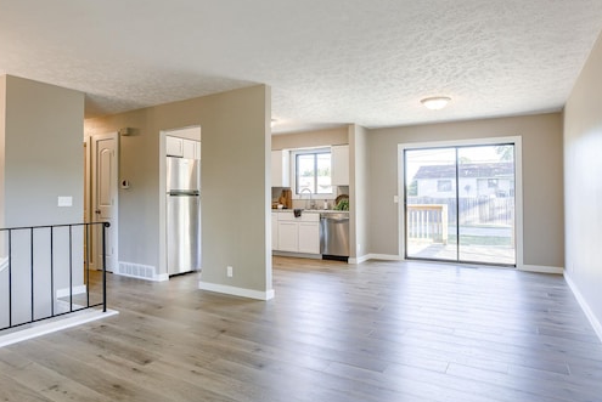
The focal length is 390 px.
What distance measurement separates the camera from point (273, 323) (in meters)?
3.64

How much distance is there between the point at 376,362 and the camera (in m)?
2.78

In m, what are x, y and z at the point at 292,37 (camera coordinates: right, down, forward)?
(-0.08, -1.36, 3.25)

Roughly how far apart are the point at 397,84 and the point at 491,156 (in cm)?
320

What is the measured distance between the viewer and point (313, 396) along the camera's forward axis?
229 cm

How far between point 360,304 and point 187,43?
3189 millimetres

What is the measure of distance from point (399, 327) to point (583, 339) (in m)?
1.46

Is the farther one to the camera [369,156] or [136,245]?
[369,156]

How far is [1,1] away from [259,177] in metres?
2.76

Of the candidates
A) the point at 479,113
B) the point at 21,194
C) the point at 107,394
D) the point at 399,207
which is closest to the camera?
the point at 107,394

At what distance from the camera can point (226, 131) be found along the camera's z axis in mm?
4849

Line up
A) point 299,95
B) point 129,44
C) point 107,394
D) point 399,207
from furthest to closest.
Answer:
point 399,207, point 299,95, point 129,44, point 107,394

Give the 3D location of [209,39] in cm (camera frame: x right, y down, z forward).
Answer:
(-78, -137, 328)

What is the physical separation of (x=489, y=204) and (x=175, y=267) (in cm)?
542

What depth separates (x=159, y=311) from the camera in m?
3.98

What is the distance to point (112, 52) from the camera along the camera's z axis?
11.5 feet

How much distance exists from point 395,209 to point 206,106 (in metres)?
4.19

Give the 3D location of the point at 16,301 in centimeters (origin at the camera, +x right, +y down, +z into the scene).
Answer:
(-321, 114, 414)

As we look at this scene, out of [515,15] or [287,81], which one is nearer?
[515,15]

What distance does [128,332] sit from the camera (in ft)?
11.0

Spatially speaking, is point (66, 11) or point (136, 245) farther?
point (136, 245)

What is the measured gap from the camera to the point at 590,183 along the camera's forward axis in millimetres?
3777

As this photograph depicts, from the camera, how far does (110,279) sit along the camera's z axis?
551 cm
